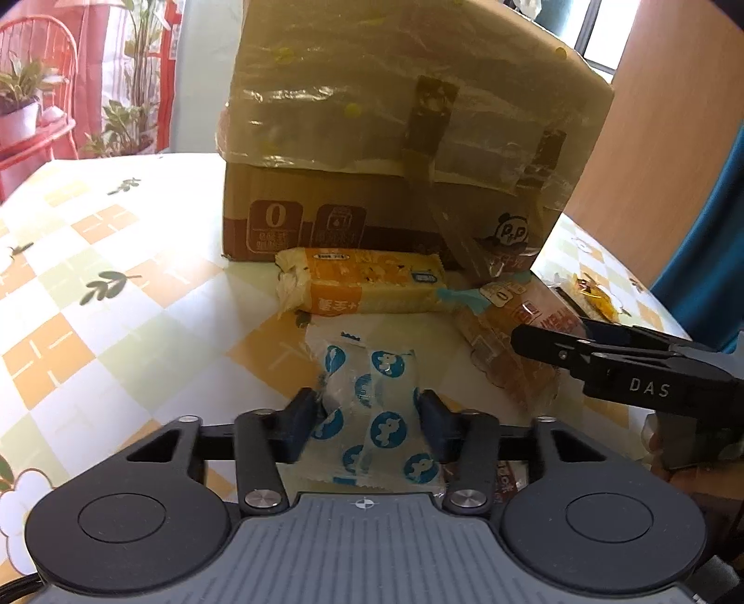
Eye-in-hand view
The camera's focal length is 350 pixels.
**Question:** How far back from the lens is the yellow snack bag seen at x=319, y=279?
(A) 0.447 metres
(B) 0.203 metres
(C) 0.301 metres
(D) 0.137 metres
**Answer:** (B) 0.203 metres

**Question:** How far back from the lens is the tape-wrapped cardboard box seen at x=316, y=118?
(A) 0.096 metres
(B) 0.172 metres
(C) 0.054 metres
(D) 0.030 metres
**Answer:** (B) 0.172 metres

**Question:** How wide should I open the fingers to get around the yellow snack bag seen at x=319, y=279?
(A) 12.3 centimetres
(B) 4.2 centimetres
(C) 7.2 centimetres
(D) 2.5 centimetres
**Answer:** (B) 4.2 centimetres

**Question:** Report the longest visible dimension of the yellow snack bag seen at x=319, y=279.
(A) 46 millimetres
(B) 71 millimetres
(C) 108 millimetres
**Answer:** (C) 108 millimetres

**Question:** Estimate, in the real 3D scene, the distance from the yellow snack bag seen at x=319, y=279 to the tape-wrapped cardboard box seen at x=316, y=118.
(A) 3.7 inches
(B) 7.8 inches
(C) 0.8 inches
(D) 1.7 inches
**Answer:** (A) 3.7 inches

